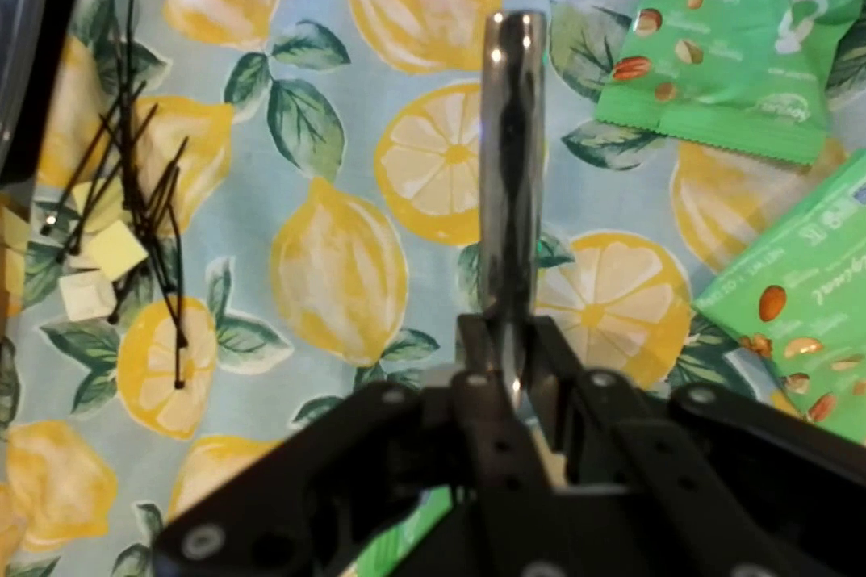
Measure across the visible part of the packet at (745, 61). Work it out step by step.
Real size ≈ 7.9 cm
Opposite edges: (627, 35), (827, 79)
Apparent size = √((827 − 627)² + (79 − 35)²) = 205 px
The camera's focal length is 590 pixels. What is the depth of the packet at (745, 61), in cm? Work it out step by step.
Distance from the camera = focal length × real size / apparent size = 590 × 7.9 / 205 = 22.7 cm
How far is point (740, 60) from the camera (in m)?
0.234
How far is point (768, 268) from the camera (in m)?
0.234
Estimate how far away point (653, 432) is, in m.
0.101
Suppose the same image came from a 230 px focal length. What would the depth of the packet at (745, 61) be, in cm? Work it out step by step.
Distance from the camera = focal length × real size / apparent size = 230 × 7.9 / 205 = 8.9 cm
